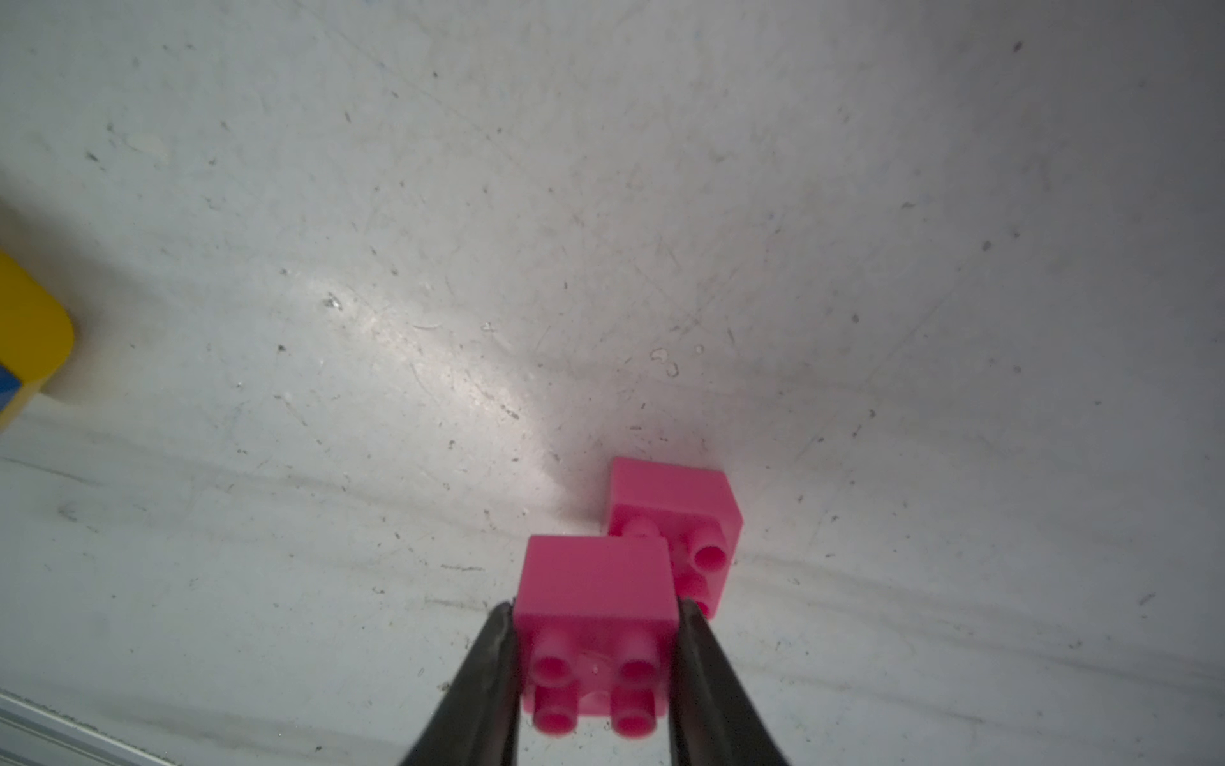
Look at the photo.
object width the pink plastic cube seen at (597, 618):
3.0cm
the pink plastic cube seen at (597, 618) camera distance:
7.9cm
